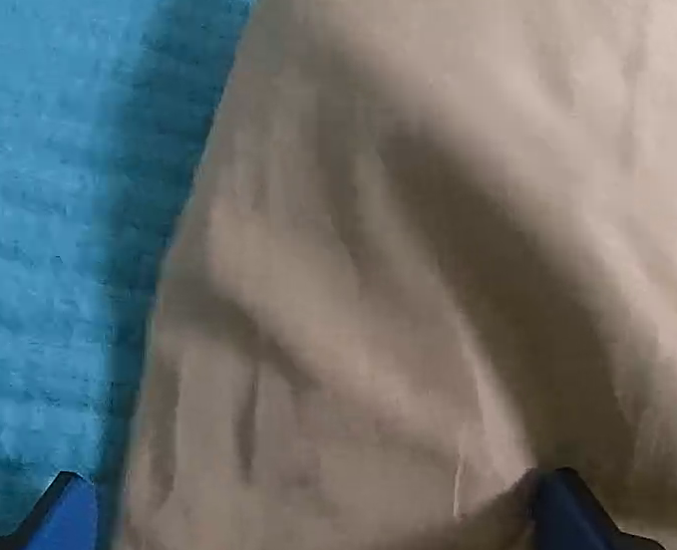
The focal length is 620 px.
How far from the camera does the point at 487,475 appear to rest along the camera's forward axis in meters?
0.108

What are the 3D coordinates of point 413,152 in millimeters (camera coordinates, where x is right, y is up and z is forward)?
(15, 25, 123)

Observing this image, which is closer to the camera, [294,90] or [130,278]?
[294,90]

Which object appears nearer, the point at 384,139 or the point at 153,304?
the point at 384,139

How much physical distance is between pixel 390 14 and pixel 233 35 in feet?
0.388

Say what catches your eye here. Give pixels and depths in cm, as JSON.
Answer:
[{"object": "tan garment", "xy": [466, 270], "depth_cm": 11.9}]

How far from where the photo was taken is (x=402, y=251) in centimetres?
12.2

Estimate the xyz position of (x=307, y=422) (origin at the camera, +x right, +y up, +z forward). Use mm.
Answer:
(-6, -28, 115)

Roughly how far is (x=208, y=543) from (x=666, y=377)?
0.312 ft

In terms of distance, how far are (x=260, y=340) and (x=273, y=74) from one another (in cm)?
6.3

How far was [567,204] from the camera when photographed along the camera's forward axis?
114 millimetres

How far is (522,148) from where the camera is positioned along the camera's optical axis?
11.9 cm

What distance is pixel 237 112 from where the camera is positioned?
5.62 inches

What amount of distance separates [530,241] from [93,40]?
169 mm

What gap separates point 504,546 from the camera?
107 mm

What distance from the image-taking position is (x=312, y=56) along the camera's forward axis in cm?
13.4

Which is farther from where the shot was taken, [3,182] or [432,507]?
[3,182]

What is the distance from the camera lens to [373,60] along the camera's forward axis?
12.8 centimetres
